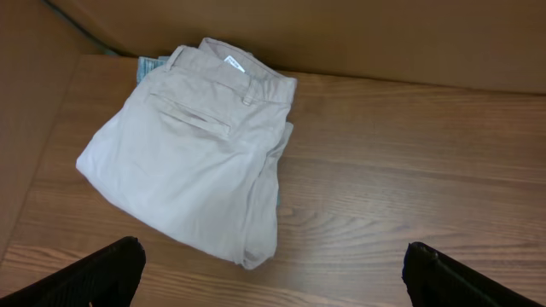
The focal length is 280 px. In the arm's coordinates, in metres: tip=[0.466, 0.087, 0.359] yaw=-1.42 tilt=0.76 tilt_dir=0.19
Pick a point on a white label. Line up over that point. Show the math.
White label: at (230, 60)
Where the gripper would land: (281, 243)
Error right in the picture ~ -0.081 m
Error up in the picture ~ 0.278 m
Picture right, in the arm's axes = (cos(yaw), sin(yaw)) = (cos(-1.42), sin(-1.42)) = (0.150, -0.989)
Picture up, in the arm's axes = (-sin(yaw), cos(yaw)) = (0.989, 0.150)
Move = error right * picture right + error up * picture up = -0.081 * (0.150, -0.989) + 0.278 * (0.989, 0.150) = (0.263, 0.122) m
New position = tip + move = (0.466, 0.087) + (0.263, 0.122) = (0.729, 0.209) m
Distance to move = sqrt(0.263**2 + 0.122**2) = 0.290 m
Already lined up (within 0.02 m)? 0.290 >= 0.02, so no
